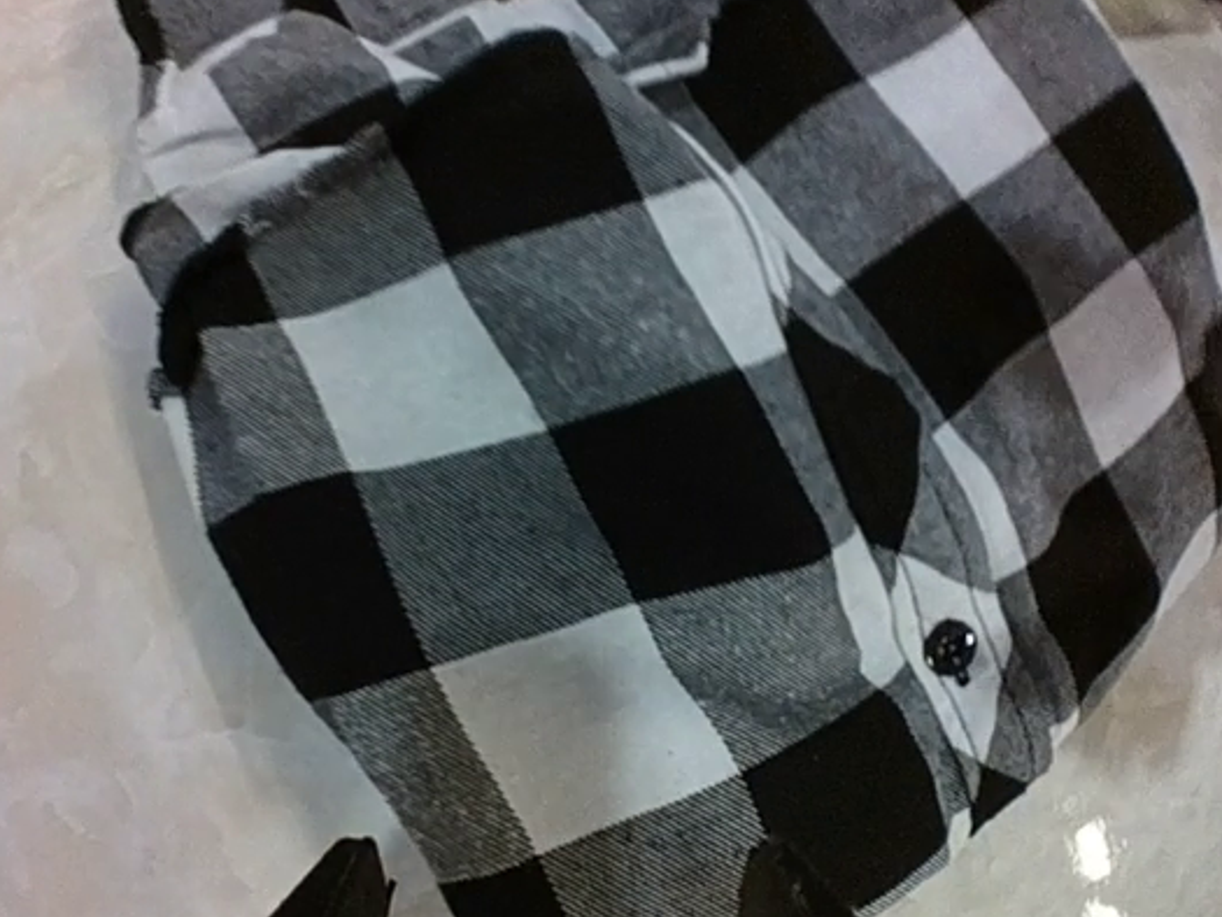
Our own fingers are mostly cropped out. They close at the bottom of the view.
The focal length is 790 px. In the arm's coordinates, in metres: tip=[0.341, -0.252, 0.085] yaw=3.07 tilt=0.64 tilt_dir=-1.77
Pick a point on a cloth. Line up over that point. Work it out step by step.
Cloth: pixel (683, 327)
Where the gripper would land: (540, 811)
Error right in the image ≈ 0.026 m
Error up in the image ≈ 0.089 m
Image right, in the arm's axes = (cos(yaw), sin(yaw)) = (cos(3.07), sin(3.07)) = (-0.997, 0.072)
Image up, in the arm's axes = (-sin(yaw), cos(yaw)) = (-0.072, -0.997)
Move = error right × image right + error up × image up = 0.026 × (-0.997, 0.072) + 0.089 × (-0.072, -0.997) = (-0.032, -0.087) m
Goal = tip + move = (0.341, -0.252) + (-0.032, -0.087) = (0.309, -0.339) m
Length of the move = √((-0.032)² + (-0.087)²) = 0.093 m
Lined up before moving (within 0.02 m)? 0.093 ≥ 0.02, so no
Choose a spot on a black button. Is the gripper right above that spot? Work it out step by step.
Black button: pixel (950, 648)
Where the gripper would land: (540, 811)
Error right in the image ≈ 0.089 m
Error up in the image ≈ 0.026 m
Image right, in the arm's axes = (cos(yaw), sin(yaw)) = (cos(3.07), sin(3.07)) = (-0.997, 0.072)
Image up, in the arm's axes = (-sin(yaw), cos(yaw)) = (-0.072, -0.997)
Move = error right × image right + error up × image up = 0.089 × (-0.997, 0.072) + 0.026 × (-0.072, -0.997) = (-0.091, -0.020) m
Goal = tip + move = (0.341, -0.252) + (-0.091, -0.020) = (0.250, -0.272) m
Length of the move = √((-0.091)² + (-0.020)²) = 0.093 m
Lined up (within 0.02 m)? 0.093 ≥ 0.02, so no
